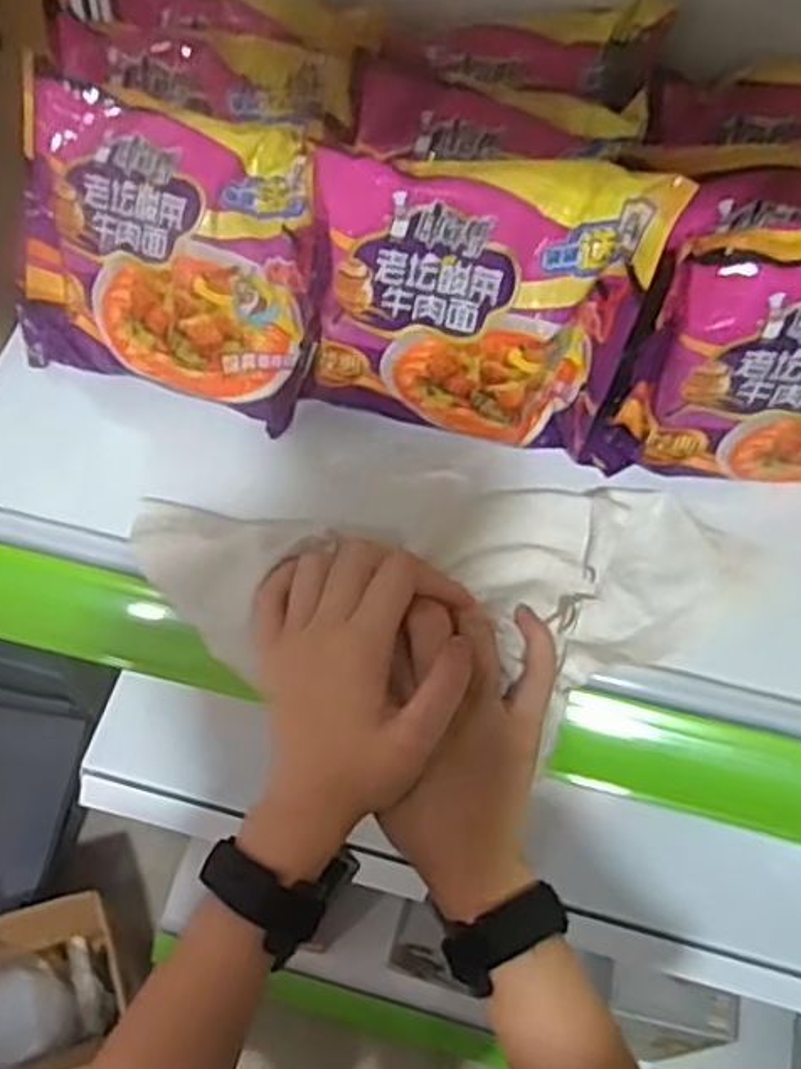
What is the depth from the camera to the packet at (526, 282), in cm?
46.2
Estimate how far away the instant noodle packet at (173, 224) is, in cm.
48.6
